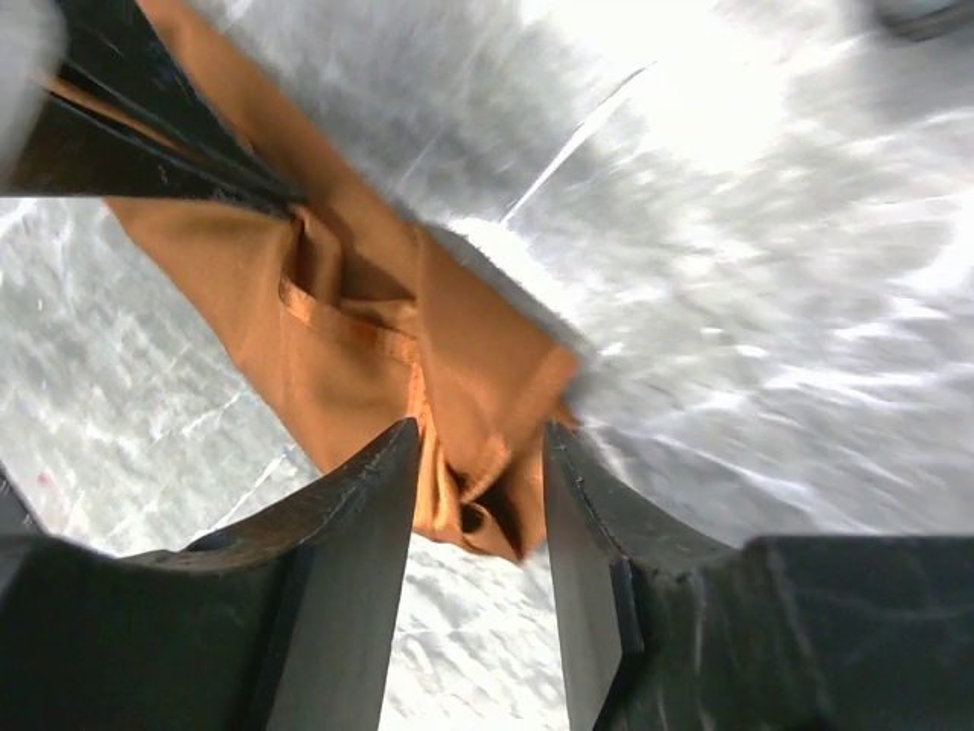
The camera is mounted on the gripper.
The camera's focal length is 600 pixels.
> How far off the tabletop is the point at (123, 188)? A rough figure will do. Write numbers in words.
eight centimetres
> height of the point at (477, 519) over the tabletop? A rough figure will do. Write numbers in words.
two centimetres
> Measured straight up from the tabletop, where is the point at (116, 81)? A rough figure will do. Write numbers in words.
nine centimetres
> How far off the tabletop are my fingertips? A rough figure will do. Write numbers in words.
five centimetres
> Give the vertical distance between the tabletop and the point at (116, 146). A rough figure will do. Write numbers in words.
nine centimetres
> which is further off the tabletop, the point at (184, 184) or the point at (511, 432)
the point at (184, 184)
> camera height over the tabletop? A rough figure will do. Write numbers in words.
eighteen centimetres
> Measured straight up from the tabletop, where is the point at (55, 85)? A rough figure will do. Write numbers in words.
ten centimetres
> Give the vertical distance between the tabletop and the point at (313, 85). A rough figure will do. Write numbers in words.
zero centimetres
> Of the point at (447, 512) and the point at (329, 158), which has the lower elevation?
the point at (329, 158)
